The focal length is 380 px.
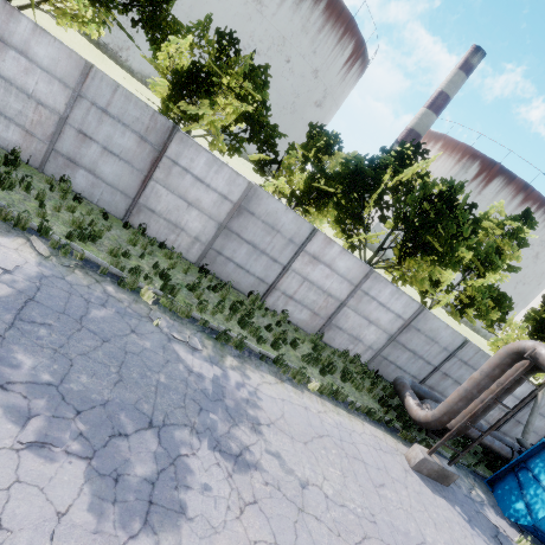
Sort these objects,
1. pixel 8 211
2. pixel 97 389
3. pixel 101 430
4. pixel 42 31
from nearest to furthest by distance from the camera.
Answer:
pixel 101 430 < pixel 97 389 < pixel 8 211 < pixel 42 31

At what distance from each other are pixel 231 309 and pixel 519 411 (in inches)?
636

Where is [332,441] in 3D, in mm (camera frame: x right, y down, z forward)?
(1624, 4606, 9917)

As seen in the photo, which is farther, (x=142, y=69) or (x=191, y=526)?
(x=142, y=69)

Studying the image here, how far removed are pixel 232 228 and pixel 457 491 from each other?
11.9m

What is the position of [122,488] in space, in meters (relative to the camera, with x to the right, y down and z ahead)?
(-2.19, 3.17, 5.29)

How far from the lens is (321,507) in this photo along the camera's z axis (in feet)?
24.6

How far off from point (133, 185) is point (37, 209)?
329 cm

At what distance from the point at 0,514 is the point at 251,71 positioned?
1895cm

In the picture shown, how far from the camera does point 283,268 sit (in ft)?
48.1

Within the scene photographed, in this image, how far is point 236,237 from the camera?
14065 millimetres

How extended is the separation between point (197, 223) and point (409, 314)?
9469 mm

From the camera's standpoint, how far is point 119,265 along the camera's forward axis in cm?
1020

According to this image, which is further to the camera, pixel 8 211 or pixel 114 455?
pixel 8 211

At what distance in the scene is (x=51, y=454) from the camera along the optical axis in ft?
16.7

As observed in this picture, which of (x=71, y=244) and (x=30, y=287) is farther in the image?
(x=71, y=244)

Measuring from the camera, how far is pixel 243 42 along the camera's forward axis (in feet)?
219

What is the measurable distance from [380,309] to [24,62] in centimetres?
1461

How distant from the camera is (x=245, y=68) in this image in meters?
17.3

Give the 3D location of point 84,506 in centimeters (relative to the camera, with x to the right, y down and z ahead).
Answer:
(-249, 311, 478)

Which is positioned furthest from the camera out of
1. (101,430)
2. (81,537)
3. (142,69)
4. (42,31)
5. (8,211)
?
(142,69)

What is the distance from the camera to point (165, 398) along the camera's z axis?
7.40 m

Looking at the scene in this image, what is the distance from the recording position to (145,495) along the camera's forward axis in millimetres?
5407
